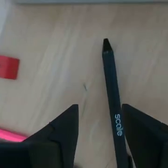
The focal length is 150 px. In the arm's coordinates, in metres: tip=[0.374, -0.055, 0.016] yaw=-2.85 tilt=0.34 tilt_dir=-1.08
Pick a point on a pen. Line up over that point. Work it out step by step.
Pen: at (113, 100)
Where the gripper would land: (100, 106)
Error right in the picture ≈ 0.011 m
Error up in the picture ≈ 0.006 m
Picture right, in the arm's axes = (cos(yaw), sin(yaw)) = (cos(-2.85), sin(-2.85)) = (-0.958, -0.287)
Picture up, in the arm's axes = (-sin(yaw), cos(yaw)) = (0.287, -0.958)
Move = error right × picture right + error up × picture up = 0.011 × (-0.958, -0.287) + 0.006 × (0.287, -0.958) = (-0.009, -0.009) m
New position = tip + move = (0.374, -0.055) + (-0.009, -0.009) = (0.365, -0.064) m
Distance to move = √((-0.009)² + (-0.009)²) = 0.013 m
Lined up already (within 0.02 m)? 0.013 < 0.02, so yes
